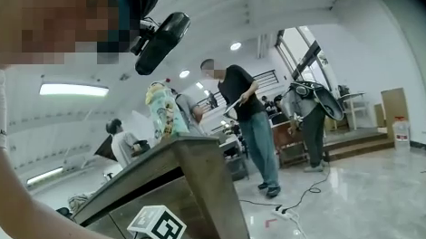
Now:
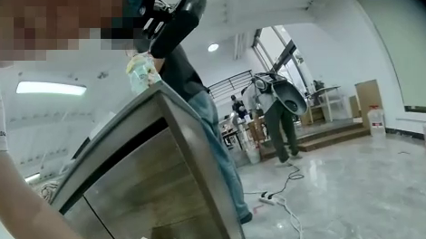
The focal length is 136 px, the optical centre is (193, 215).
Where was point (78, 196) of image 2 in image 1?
[104, 214]
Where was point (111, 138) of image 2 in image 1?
[134, 175]
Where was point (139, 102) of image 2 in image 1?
[159, 149]
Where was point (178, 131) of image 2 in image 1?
[192, 179]
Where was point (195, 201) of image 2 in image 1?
[204, 235]
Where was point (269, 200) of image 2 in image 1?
[282, 215]
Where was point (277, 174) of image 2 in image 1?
[295, 185]
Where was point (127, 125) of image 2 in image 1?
[148, 167]
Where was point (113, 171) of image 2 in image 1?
[137, 201]
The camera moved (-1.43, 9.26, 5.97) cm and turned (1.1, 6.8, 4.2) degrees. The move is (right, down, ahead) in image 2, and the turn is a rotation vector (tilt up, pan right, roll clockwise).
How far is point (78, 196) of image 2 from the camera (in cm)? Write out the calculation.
Match in image 1: (104, 214)
Lens distortion: too large to triangulate
Estimated depth ≈ 39.0 cm
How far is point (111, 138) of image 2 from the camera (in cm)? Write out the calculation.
Match in image 1: (134, 175)
Lens distortion: too large to triangulate
Estimated depth ≈ 26.9 cm
